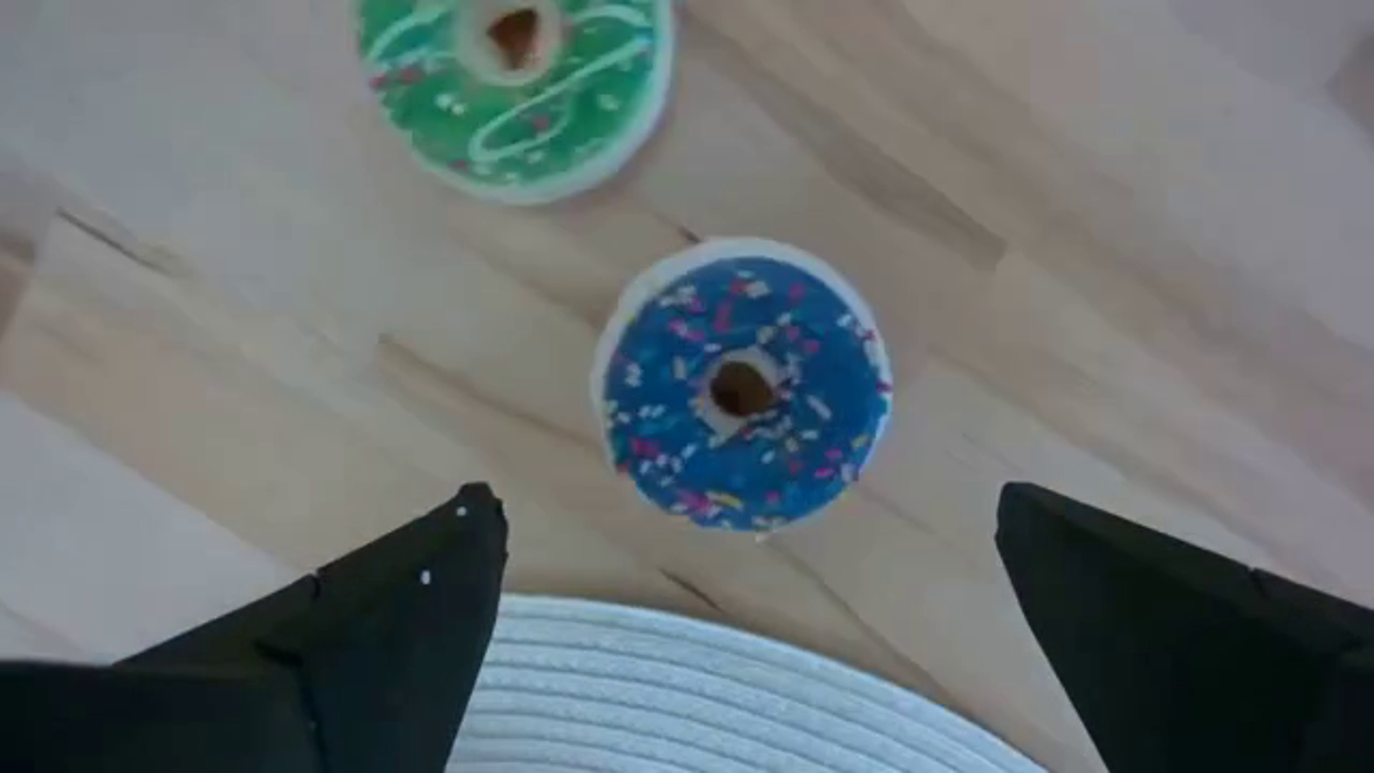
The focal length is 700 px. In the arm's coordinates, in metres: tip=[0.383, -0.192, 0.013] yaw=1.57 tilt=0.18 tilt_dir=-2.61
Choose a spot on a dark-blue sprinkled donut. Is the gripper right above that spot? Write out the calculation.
Dark-blue sprinkled donut: pixel (739, 398)
Going straight down, the gripper lands at: (756, 501)
Offset right in the image: about -0.003 m
Offset up in the image: about 0.017 m
Image right, in the arm's axes = (cos(yaw), sin(yaw)) = (cos(1.57), sin(1.57)) = (0.001, 1.000)
Image up, in the arm's axes = (-sin(yaw), cos(yaw)) = (-1.000, 0.001)
Move = offset right * image right + offset up * image up = -0.003 * (0.001, 1.000) + 0.017 * (-1.000, 0.001) = (-0.017, -0.003) m
New position = tip + move = (0.383, -0.192) + (-0.017, -0.003) = (0.366, -0.195) m
Length of the move = sqrt((-0.017)^2 + (-0.003)^2) = 0.017 m
Lined up (within 0.02 m)? 0.017 < 0.02, so yes
